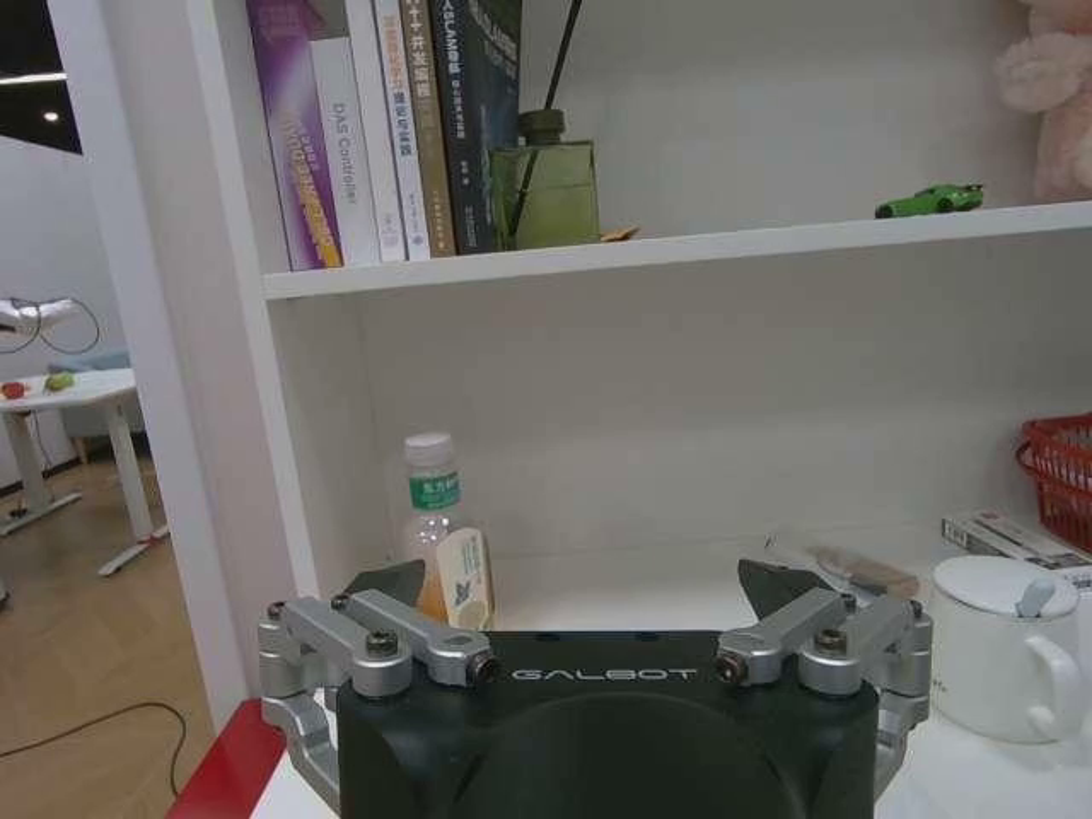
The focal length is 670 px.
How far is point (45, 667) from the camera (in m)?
2.08
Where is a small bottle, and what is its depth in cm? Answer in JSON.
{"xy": [434, 538], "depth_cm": 54.8}
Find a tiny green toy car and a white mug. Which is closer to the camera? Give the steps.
Tiny green toy car: pixel (930, 200), depth ≈ 55.0 cm
White mug: pixel (1007, 645), depth ≈ 42.7 cm
Comparison: 42.7 < 55.0
Closer: white mug
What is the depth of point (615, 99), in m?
0.68
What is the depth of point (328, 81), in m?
0.51
